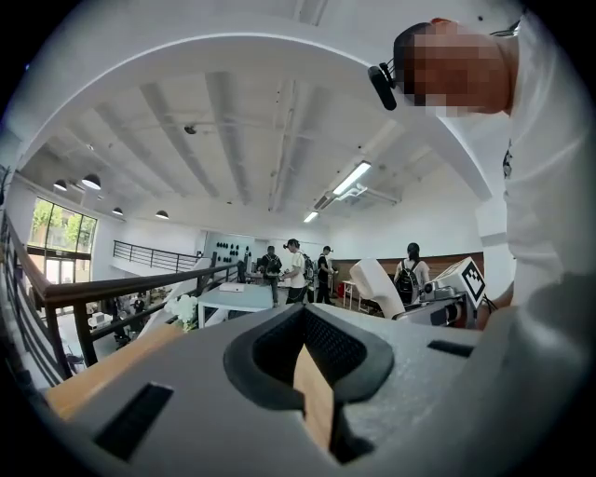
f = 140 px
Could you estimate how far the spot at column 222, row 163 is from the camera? 137.7 inches
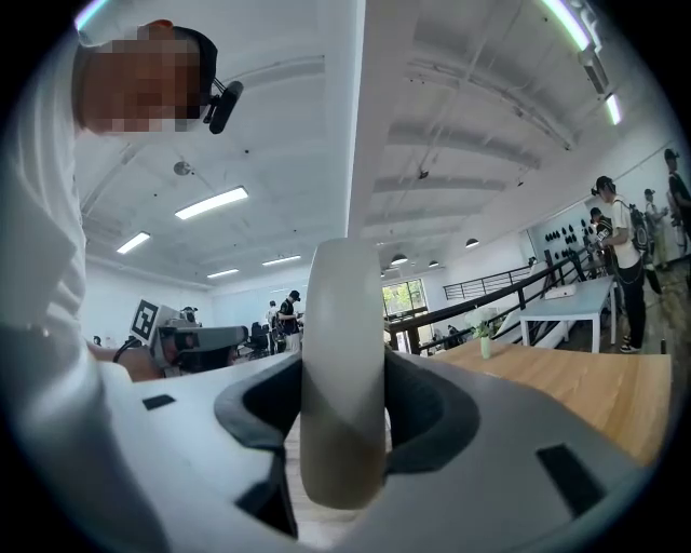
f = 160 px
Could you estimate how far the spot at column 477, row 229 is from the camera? 214.7 inches
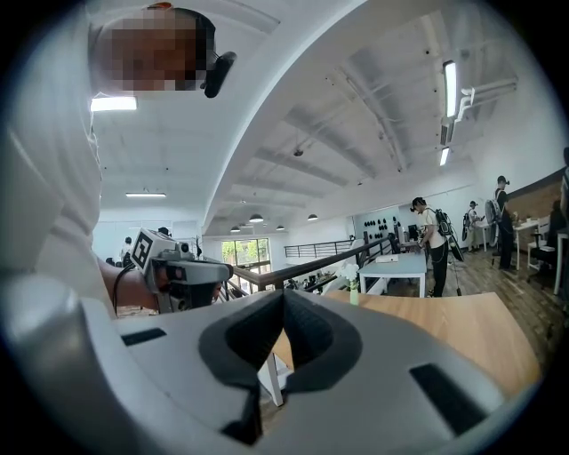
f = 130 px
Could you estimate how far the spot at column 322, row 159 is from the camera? 162.9 inches
